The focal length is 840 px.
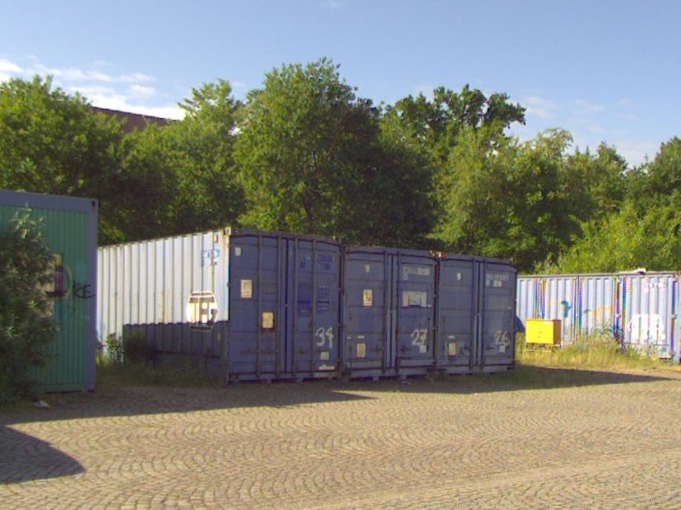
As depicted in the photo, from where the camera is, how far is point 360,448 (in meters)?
8.53

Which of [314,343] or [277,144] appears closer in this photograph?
[314,343]

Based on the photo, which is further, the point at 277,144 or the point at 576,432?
the point at 277,144

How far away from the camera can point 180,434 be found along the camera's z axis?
8881mm

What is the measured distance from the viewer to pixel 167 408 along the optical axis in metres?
10.6

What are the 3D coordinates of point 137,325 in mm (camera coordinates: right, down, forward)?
(-4162, 1395, 17155)

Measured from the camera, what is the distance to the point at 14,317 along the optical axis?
11.1 meters

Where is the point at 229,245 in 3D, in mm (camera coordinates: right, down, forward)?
(-1952, -157, 14789)

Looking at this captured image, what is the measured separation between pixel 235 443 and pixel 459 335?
10.4 metres

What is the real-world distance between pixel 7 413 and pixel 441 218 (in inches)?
1680

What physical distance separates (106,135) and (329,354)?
18.7 metres

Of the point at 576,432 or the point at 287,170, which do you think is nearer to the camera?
the point at 576,432

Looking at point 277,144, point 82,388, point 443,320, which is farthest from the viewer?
point 277,144

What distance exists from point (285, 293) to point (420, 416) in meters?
5.31

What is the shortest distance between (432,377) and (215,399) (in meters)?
5.47

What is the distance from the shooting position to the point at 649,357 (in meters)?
22.7

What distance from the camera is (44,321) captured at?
1168cm

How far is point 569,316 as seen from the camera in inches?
1044

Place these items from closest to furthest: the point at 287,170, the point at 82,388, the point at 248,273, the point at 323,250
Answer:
the point at 82,388
the point at 248,273
the point at 323,250
the point at 287,170

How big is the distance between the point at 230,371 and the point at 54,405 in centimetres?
446

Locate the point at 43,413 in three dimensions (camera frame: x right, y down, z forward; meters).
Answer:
(-3.57, 1.83, 9.98)

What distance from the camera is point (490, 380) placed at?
15598mm

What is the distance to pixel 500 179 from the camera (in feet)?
174
